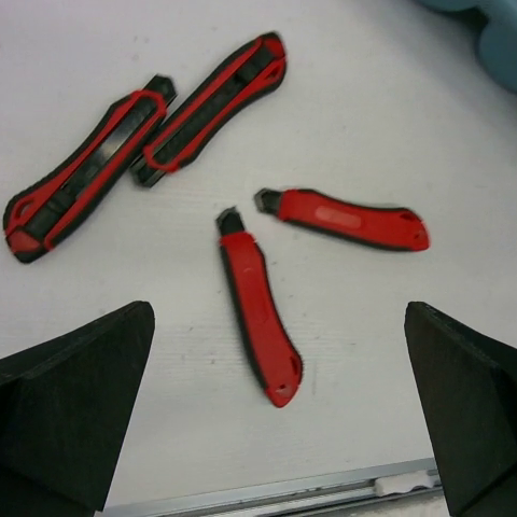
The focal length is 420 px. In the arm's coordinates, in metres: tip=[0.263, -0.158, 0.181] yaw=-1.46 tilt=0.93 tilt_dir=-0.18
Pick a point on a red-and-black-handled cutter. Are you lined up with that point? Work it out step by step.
Red-and-black-handled cutter: at (51, 209)
Where the gripper would land, going straight down: (200, 284)
Gap right in the image ≈ -0.099 m
Gap up in the image ≈ 0.051 m
Image right, in the arm's axes = (cos(yaw), sin(yaw)) = (cos(-1.46), sin(-1.46)) = (0.111, -0.994)
Image up, in the arm's axes = (-sin(yaw), cos(yaw)) = (0.994, 0.111)
Move = gap right × image right + gap up × image up = -0.099 × (0.111, -0.994) + 0.051 × (0.994, 0.111) = (0.040, 0.104) m
Goal = tip + move = (0.263, -0.158) + (0.040, 0.104) = (0.303, -0.054) m
Distance to move = √(0.040² + 0.104²) = 0.111 m
Lined up (within 0.02 m)? 0.111 ≥ 0.02, so no
